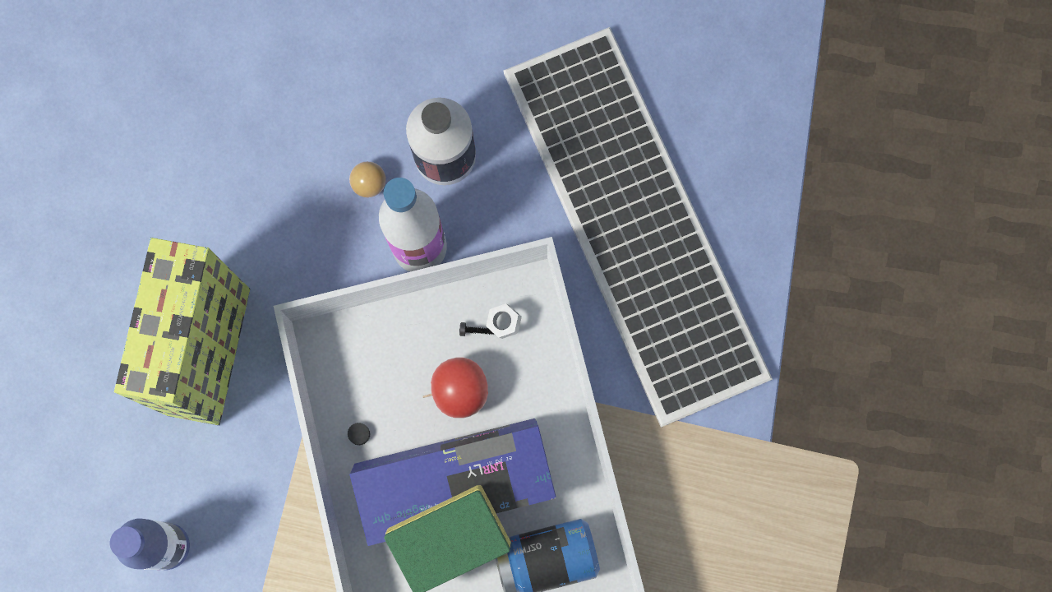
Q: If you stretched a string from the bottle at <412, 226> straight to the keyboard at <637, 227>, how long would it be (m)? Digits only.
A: 0.28
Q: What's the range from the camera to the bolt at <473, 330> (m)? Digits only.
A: 1.60
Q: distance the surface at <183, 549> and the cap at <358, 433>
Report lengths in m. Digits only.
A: 0.22
